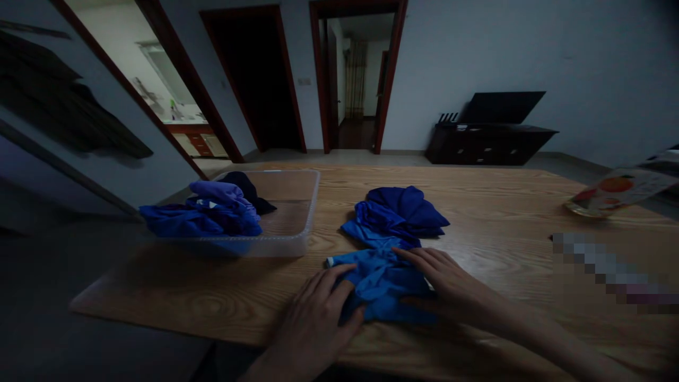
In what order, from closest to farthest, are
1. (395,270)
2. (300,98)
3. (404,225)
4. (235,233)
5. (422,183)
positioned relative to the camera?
(395,270)
(235,233)
(404,225)
(422,183)
(300,98)

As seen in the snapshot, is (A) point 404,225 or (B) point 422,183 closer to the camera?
(A) point 404,225

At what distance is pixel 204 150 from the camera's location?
2.95 metres

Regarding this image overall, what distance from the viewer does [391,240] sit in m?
0.38

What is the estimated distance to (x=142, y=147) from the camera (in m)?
1.40

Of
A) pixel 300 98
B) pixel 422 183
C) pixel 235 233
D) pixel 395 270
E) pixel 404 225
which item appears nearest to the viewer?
pixel 395 270

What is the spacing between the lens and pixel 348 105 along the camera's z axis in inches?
232.53

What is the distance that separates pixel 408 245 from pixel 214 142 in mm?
3361

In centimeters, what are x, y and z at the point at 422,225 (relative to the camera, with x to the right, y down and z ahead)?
(20.5, 11.3, 38.7)

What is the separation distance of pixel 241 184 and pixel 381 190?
0.43 metres

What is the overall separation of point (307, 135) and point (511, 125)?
263.1 cm

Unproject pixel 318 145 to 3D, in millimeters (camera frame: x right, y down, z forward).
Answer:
(-293, -977, 2695)

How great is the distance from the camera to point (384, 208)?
0.43m

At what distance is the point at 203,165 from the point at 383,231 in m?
3.74

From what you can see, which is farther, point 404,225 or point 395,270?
point 404,225

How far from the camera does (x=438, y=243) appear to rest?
0.40m

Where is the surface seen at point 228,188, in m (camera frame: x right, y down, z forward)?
(-0.232, -0.004, 0.352)

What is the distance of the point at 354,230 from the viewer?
411mm

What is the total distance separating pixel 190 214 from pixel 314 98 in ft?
8.38

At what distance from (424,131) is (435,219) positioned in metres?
2.44

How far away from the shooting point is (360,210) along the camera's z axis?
1.455 feet

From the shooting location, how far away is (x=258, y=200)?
52.6cm

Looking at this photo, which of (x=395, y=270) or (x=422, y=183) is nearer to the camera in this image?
(x=395, y=270)
